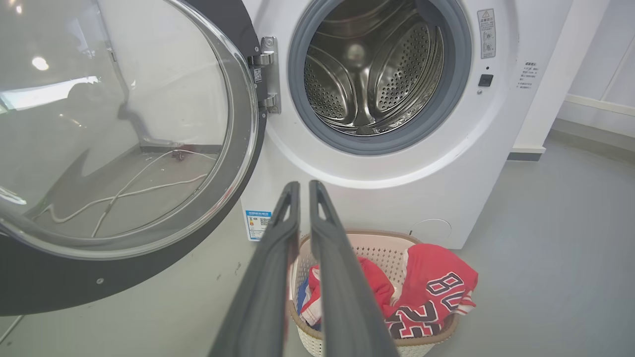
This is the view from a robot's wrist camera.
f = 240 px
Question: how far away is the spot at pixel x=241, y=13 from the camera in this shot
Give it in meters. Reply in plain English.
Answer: The estimated depth of the spot at pixel x=241, y=13 from the camera is 0.350 m.

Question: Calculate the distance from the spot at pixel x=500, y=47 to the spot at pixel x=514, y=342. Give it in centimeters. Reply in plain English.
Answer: The vector from the spot at pixel x=500, y=47 to the spot at pixel x=514, y=342 has a length of 60.7 cm.

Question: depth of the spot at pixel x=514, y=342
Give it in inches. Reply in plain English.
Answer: The depth of the spot at pixel x=514, y=342 is 19.5 in.

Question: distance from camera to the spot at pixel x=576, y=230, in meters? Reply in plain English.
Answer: In this image, the depth of the spot at pixel x=576, y=230 is roughly 0.763 m.

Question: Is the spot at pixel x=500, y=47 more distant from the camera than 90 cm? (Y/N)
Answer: N

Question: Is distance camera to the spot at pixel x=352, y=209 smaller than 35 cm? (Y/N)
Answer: N

